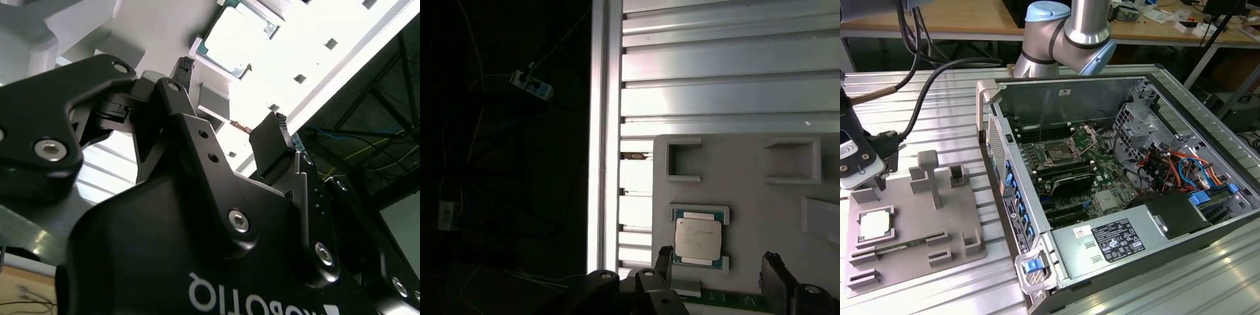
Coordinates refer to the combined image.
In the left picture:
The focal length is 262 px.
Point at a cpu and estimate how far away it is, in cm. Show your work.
Position in the image: (239, 36)
Opposite edges: (219, 65), (254, 12)
Apparent span = sqrt((254 - 219)**2 + (65 - 12)**2) = 64 px
True span ~ 5.0 cm
Distance = focal length * true span / apparent span = 262 * 5.0 / 64 = 20.5 cm
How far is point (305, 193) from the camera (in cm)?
9.8
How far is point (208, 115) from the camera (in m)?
0.280
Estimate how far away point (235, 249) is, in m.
0.065
